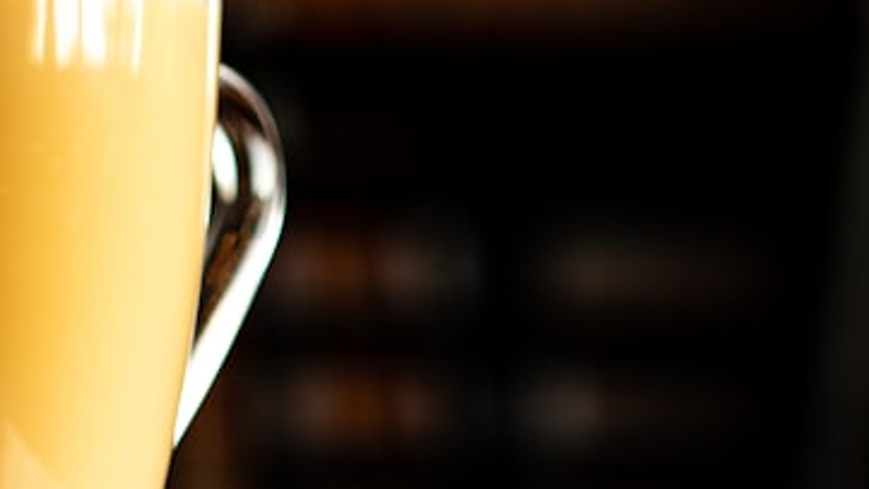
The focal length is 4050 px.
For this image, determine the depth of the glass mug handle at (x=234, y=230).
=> The depth is 23.2 in.
